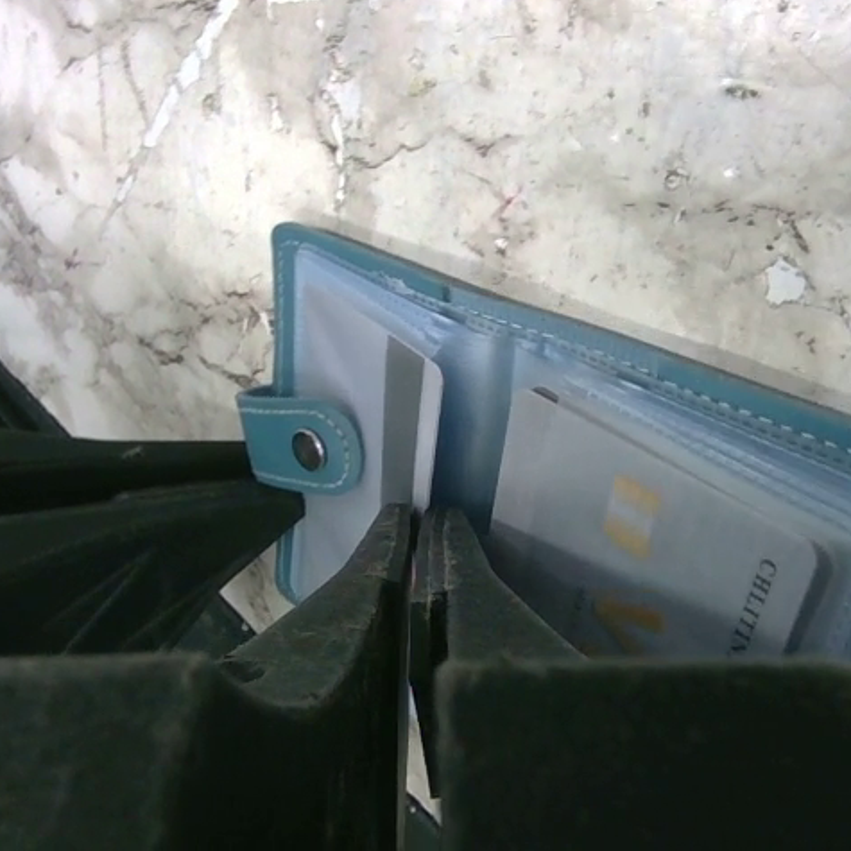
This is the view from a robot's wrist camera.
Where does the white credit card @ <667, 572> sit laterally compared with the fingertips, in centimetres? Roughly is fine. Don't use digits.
Right by four centimetres
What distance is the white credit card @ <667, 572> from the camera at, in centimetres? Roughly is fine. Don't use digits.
Twelve centimetres
